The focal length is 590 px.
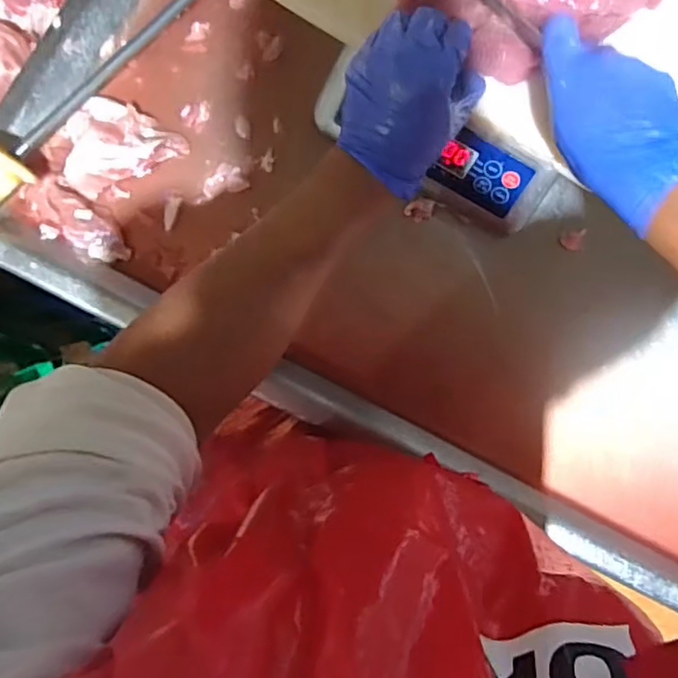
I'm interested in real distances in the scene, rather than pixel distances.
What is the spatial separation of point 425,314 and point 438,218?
0.099 metres

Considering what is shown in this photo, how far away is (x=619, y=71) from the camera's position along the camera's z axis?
1.109 feet

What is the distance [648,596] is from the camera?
23.16 inches

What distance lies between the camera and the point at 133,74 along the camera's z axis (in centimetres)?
56.5

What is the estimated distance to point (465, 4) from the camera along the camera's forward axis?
15.74 inches

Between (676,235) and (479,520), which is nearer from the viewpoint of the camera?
(676,235)

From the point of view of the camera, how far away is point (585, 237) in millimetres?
569

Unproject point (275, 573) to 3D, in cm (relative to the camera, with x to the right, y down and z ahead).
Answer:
(-2.5, 9.9, 28.7)

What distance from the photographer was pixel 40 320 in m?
1.003

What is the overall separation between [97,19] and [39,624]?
512 mm

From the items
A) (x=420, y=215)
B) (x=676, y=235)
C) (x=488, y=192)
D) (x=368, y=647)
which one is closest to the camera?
(x=368, y=647)

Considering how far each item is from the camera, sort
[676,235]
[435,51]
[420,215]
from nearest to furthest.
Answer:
[676,235] < [435,51] < [420,215]

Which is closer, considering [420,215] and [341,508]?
[341,508]

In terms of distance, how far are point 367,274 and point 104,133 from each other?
26.8 cm

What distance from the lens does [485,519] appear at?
372mm

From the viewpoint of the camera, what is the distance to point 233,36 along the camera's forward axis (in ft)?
1.834

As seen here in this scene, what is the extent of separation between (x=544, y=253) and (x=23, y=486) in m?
0.476

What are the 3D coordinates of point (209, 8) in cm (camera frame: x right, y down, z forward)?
(-12.4, -32.0, 55.6)

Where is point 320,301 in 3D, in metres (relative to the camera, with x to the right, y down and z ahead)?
(-0.014, -0.039, 0.571)

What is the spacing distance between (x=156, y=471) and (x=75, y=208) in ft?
1.116

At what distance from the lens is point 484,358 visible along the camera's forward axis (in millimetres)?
608

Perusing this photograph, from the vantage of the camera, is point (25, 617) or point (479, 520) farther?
point (479, 520)

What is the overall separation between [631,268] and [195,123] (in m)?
0.453
